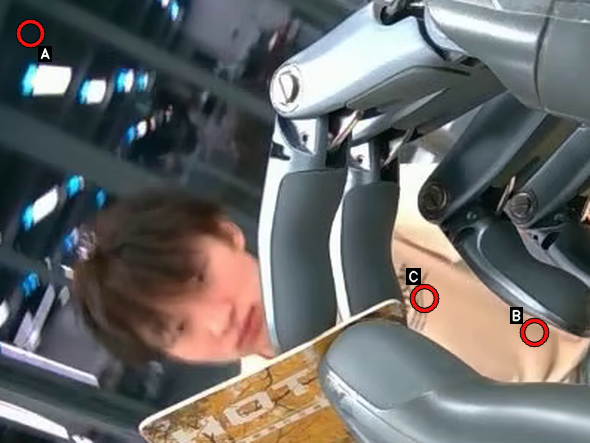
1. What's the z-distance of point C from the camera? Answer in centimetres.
88
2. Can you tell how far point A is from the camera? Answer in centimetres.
311
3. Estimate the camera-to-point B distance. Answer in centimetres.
89
